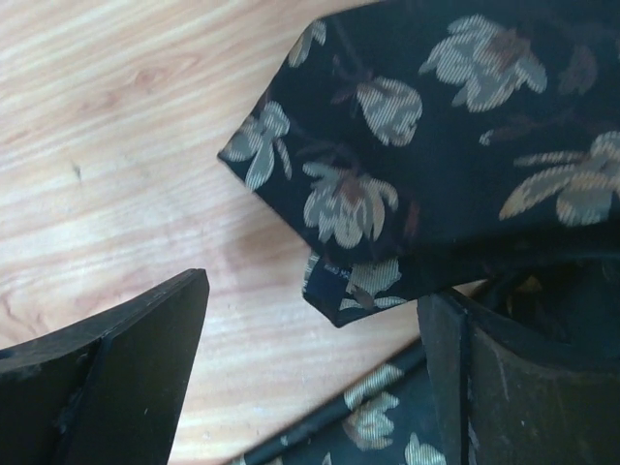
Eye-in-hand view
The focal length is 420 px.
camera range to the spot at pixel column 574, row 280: 0.132 m.
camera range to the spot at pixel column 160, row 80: 0.154 m.
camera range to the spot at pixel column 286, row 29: 0.139 m.
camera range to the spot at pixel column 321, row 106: 0.133 m.
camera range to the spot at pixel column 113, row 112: 0.162 m.
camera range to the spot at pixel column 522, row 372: 0.066 m.
